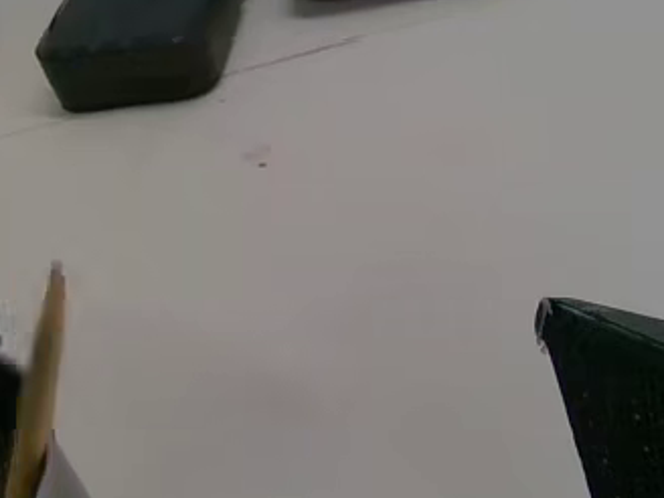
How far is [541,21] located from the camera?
35.0 centimetres

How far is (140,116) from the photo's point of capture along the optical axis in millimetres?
354

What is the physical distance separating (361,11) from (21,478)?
1.000 feet

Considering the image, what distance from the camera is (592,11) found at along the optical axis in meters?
0.349

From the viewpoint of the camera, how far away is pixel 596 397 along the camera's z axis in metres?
0.094

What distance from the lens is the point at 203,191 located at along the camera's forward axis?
31.0cm

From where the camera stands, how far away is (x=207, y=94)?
1.170 ft

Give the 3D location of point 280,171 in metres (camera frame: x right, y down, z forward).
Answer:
(-0.021, -0.030, 0.311)

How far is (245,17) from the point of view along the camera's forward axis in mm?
398

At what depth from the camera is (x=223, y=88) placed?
35.8 cm

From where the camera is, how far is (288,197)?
0.300 m

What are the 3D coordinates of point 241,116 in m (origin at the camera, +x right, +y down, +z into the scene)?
(-0.039, -0.056, 0.341)

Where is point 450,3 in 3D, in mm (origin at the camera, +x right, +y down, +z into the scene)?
(52, -111, 371)
